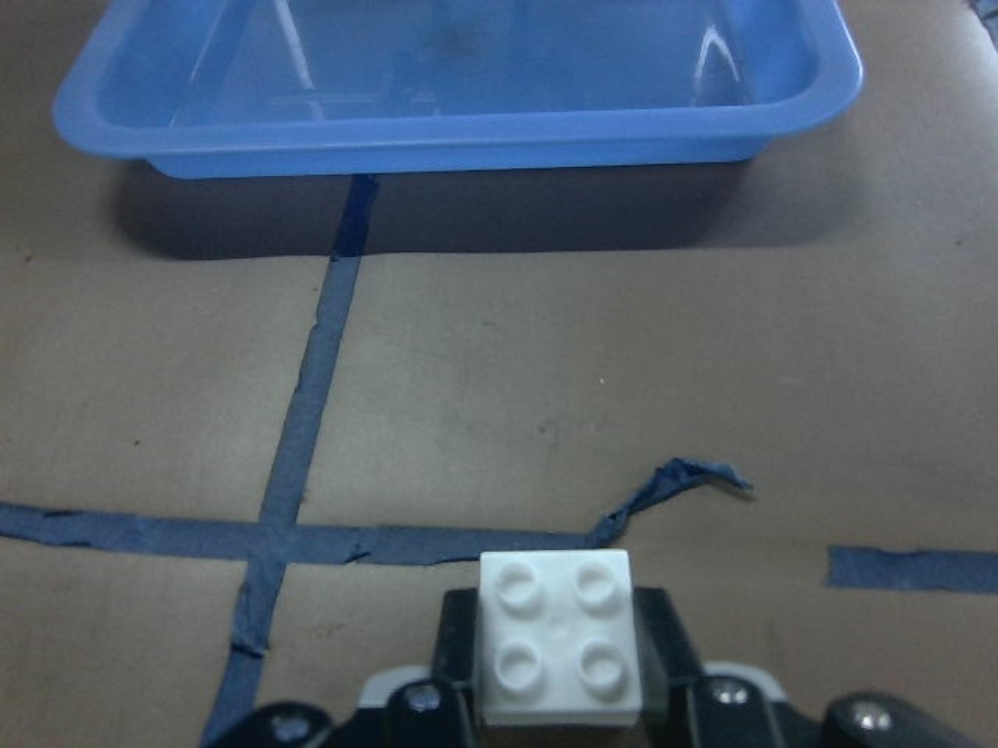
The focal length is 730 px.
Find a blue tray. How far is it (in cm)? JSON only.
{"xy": [195, 86], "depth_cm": 29.1}
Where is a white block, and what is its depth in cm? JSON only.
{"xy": [555, 614], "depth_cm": 14.7}
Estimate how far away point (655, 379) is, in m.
0.20
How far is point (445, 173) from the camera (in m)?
0.25
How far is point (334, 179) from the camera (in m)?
0.26
